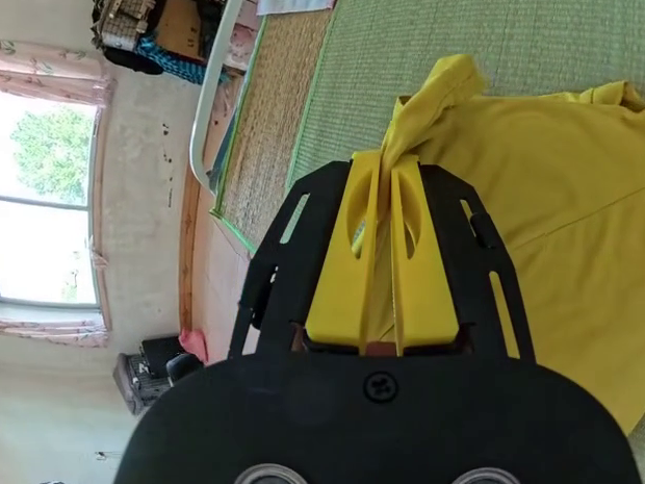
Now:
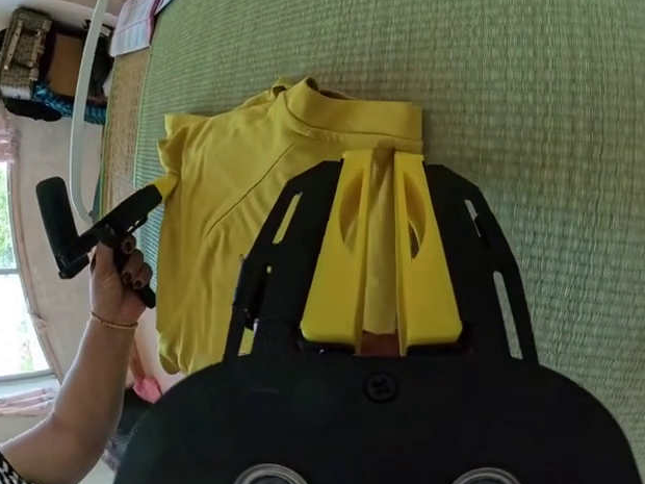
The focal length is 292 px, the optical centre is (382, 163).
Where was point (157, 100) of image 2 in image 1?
[351, 68]
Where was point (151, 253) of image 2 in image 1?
hidden
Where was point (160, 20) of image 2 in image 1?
out of view
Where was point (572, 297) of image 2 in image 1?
out of view
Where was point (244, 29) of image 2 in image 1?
[520, 16]
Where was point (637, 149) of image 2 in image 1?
out of view
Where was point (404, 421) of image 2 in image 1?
on the gripper
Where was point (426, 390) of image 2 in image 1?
on the gripper
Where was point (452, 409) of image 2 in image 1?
on the gripper
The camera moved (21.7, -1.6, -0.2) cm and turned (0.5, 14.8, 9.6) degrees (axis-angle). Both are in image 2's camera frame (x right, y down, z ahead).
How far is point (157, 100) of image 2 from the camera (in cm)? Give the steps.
In image 1: (351, 68)
Lens distortion: too large to triangulate
Depth ~ 43.3 cm
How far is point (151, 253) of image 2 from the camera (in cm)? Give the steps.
In image 1: hidden, so can't triangulate
Depth ~ 42.3 cm
